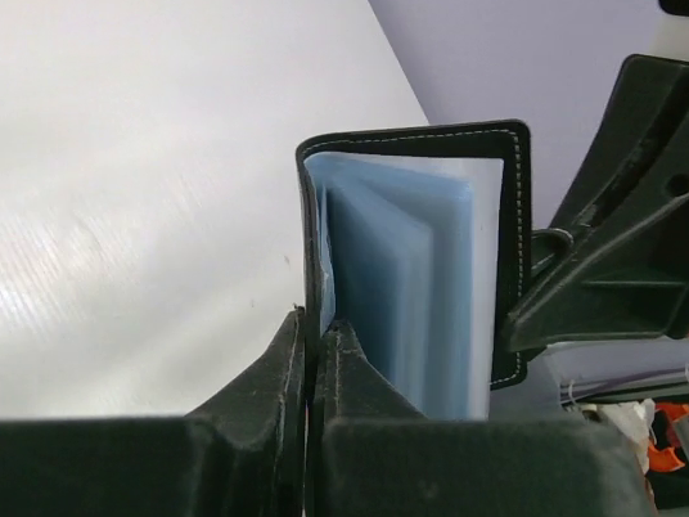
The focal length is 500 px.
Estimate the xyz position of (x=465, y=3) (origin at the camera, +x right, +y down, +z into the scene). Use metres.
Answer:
(0.169, -0.354, 0.699)

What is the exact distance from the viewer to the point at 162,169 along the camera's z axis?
41.3 cm

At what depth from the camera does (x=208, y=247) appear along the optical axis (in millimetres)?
423

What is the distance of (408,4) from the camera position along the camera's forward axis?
29.29 inches

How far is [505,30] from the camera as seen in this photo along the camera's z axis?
683 millimetres

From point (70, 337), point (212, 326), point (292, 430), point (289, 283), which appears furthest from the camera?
point (289, 283)

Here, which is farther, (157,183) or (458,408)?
(157,183)

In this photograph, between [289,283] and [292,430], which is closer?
[292,430]

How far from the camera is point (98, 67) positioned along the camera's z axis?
40.0 centimetres

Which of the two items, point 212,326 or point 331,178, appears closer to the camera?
point 331,178

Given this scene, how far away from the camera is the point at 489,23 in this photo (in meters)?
0.692

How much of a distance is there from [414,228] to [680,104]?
12.3 cm

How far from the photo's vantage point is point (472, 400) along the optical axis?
0.151 meters

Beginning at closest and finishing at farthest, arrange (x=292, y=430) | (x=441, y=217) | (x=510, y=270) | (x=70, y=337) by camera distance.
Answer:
1. (x=292, y=430)
2. (x=441, y=217)
3. (x=510, y=270)
4. (x=70, y=337)

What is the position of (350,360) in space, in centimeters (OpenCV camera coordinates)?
(0.1, 2.1, 10.5)

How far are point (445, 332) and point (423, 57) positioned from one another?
702mm

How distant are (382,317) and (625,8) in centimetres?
64.5

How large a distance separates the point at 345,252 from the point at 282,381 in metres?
0.059

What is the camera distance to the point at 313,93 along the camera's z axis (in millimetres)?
584

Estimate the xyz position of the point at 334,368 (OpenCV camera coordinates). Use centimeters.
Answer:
(-0.2, 2.2, 10.1)

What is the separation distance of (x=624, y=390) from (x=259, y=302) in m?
0.598

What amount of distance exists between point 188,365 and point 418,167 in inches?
11.42

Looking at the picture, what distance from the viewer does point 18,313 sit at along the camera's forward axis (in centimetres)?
31.0
